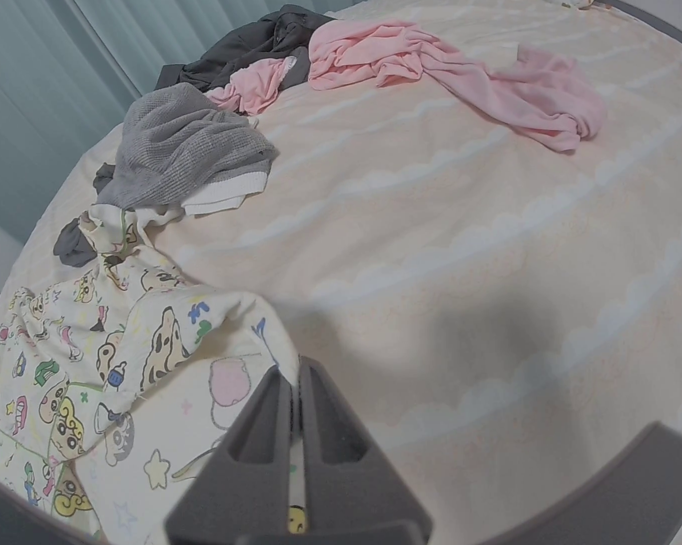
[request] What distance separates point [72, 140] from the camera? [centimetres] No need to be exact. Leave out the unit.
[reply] 81
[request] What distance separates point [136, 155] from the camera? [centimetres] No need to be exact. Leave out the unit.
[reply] 19
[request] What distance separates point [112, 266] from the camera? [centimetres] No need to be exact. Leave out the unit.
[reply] 18
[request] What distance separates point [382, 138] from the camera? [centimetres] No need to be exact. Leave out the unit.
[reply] 21
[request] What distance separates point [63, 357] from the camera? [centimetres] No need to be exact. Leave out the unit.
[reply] 14
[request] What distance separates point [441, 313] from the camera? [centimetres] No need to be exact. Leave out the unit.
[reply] 13
